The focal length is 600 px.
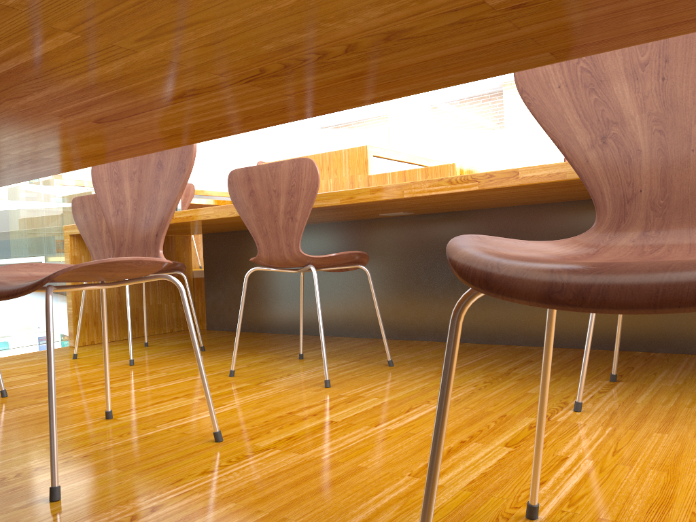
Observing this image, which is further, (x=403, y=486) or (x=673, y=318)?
(x=673, y=318)

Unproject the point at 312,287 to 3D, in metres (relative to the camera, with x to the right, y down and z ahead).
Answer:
(-0.17, 0.13, 3.01)

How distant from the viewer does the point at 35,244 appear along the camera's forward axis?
2.88 metres

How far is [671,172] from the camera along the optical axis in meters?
0.71

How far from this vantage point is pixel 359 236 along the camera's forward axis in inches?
112

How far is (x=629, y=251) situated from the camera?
2.32 ft

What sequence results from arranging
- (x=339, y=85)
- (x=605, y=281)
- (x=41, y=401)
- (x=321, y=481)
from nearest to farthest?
(x=605, y=281) → (x=339, y=85) → (x=321, y=481) → (x=41, y=401)

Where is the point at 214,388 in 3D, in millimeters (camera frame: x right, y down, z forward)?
(-411, 392, 1853)

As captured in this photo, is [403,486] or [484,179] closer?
[403,486]

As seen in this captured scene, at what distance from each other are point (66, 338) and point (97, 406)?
1495mm

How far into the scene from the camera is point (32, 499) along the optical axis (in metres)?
1.02

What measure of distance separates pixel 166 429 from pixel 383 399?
559 millimetres

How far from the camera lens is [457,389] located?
1693 millimetres

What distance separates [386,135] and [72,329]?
5.73 m

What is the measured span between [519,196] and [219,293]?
1981 millimetres

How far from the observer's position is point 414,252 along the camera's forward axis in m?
2.67

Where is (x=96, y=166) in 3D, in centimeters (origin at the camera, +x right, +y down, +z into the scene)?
(-63, -23, 150)

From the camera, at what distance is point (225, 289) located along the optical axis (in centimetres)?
338

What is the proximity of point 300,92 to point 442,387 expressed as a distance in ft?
1.08

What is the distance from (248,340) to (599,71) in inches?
94.9

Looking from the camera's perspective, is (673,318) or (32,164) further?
(673,318)

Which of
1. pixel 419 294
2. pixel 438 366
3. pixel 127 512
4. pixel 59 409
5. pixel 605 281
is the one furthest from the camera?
pixel 419 294

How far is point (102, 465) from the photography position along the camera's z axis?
1174 millimetres
